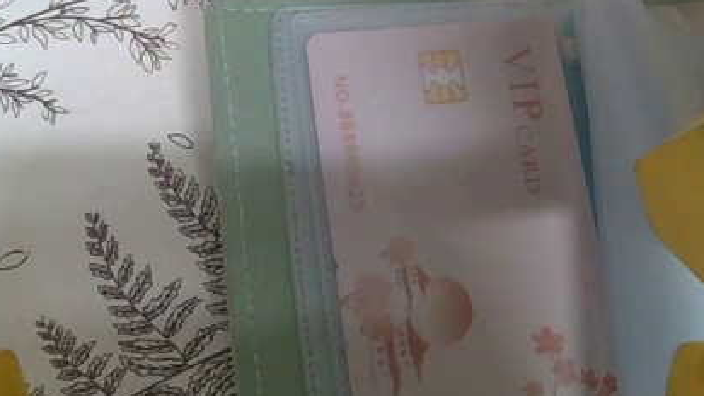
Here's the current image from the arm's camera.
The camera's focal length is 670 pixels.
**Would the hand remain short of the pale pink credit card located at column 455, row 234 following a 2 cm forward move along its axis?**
Yes.

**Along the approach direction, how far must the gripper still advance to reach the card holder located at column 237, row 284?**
Approximately 2.8 cm.

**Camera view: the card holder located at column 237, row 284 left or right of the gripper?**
That's left.

